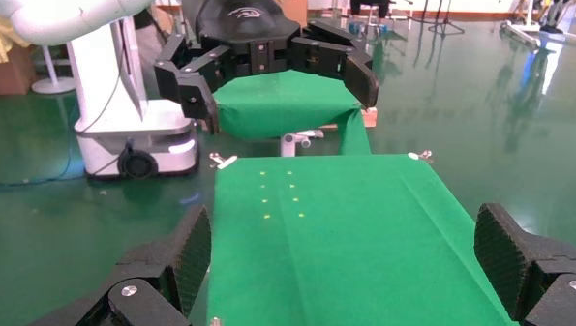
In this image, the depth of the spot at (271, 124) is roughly 4.8 ft.
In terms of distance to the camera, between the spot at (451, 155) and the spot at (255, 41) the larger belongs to the spot at (451, 155).
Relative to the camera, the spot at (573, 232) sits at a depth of 5.4 ft.
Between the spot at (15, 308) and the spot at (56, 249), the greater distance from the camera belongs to the spot at (56, 249).
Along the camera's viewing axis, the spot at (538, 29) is 14.6 ft out.
